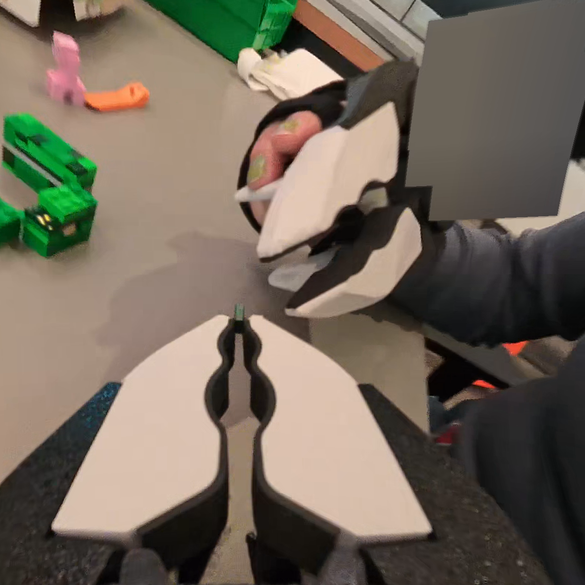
**How much distance separates the camera from the U-shaped green lego build located at 4,223? Tell me briefly.**
0.172 meters or so.

**Okay, the spot at pixel 237,434 versus the spot at pixel 375,568: which one's closer to the camera? Answer in a sentence.**
The spot at pixel 375,568 is in front.

**Report the depth value at the spot at pixel 130,452. Tell me briefly.**
Looks like 0.070 meters.

**Which one is farther, camera-wise: the spot at pixel 447,366 or the spot at pixel 167,365? Answer in a sentence.**
The spot at pixel 447,366 is the more distant one.

